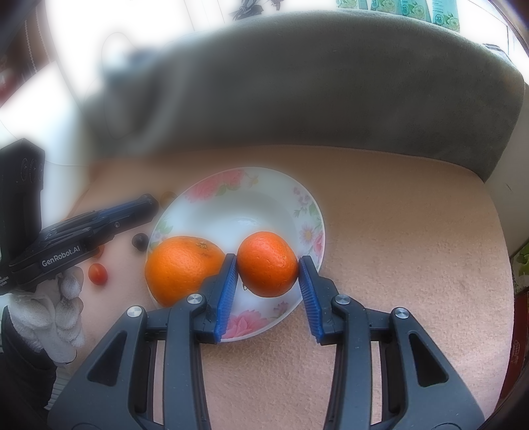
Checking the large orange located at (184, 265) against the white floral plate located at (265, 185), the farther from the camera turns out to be the white floral plate.
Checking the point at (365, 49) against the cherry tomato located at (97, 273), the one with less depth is the point at (365, 49).
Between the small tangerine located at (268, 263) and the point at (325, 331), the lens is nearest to the point at (325, 331).
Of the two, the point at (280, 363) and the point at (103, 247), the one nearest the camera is the point at (280, 363).
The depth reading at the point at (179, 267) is one hundred twenty-six millimetres.
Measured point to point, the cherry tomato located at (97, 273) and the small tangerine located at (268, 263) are two hundred fifty-four millimetres apart.
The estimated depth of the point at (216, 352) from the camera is one hundred thirty-seven millimetres.
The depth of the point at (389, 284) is one hundred forty-two millimetres.
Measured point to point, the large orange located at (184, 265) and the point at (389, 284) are one hundred sixty-five millimetres apart.
